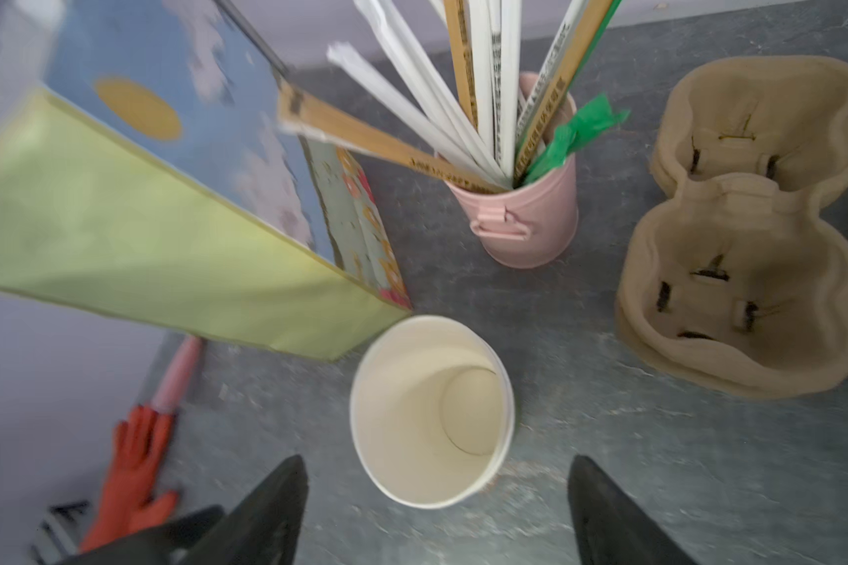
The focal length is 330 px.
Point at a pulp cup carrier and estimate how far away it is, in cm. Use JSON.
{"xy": [743, 231], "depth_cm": 20.2}
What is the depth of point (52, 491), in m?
0.475
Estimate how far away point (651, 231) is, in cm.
21.6
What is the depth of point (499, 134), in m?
0.246
